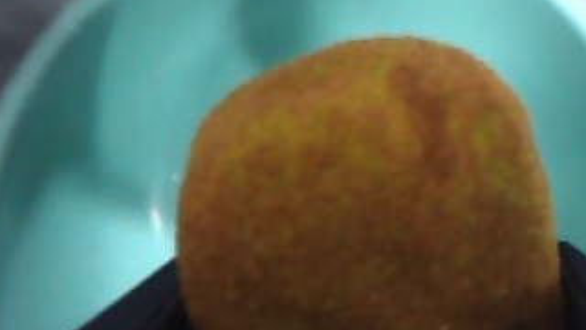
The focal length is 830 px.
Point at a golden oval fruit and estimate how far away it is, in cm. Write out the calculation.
Location: (367, 261)
Edges: (181, 284), (558, 266)
Size in pixels = √((558 − 181)² + (284 − 266)²) = 377 px
Real size ≈ 4.8 cm
Distance = focal length × real size ÷ size in pixels = 830 × 4.8 ÷ 377 = 10.6 cm
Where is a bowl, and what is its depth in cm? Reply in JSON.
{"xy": [55, 235], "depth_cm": 16.0}
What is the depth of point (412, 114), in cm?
10.4
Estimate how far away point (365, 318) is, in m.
0.100
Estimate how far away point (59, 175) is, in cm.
15.9
